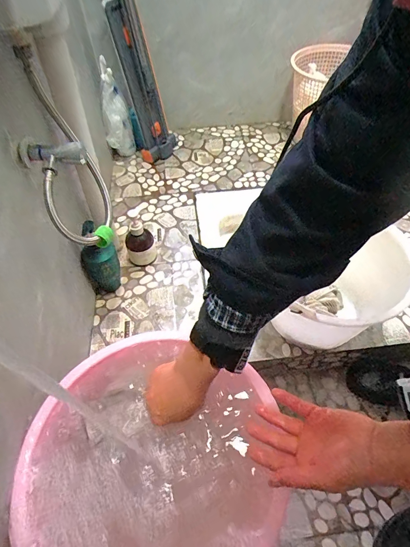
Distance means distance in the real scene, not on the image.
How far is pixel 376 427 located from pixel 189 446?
219 mm

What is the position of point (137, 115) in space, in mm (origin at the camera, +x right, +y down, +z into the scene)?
(-229, -534, 1093)

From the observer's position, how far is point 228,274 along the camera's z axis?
33.4 cm

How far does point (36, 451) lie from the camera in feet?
1.369

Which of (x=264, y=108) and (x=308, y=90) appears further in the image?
(x=264, y=108)

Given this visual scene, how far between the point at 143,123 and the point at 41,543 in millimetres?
1126

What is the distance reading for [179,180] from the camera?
41.94 inches

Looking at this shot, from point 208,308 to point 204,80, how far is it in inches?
43.46

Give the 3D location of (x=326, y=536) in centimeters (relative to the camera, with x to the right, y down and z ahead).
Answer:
(21.6, 47.0, 57.8)

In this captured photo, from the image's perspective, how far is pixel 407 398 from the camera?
11.70 inches

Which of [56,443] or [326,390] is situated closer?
[56,443]

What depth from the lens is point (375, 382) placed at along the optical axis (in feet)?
2.327

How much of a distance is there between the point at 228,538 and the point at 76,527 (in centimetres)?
16.9

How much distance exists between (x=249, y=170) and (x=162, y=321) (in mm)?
630

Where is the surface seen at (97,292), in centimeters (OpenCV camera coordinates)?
(-26.2, 4.7, 78.8)

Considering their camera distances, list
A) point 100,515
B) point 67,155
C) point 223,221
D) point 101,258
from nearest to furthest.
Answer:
point 100,515 < point 67,155 < point 101,258 < point 223,221

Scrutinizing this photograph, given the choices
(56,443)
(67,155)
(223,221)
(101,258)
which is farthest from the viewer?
(223,221)

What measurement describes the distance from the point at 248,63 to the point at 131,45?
0.498 m

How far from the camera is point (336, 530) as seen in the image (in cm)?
58.2

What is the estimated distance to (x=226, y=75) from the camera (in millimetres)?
1219

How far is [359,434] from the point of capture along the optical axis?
32.2 centimetres

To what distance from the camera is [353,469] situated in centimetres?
30.3
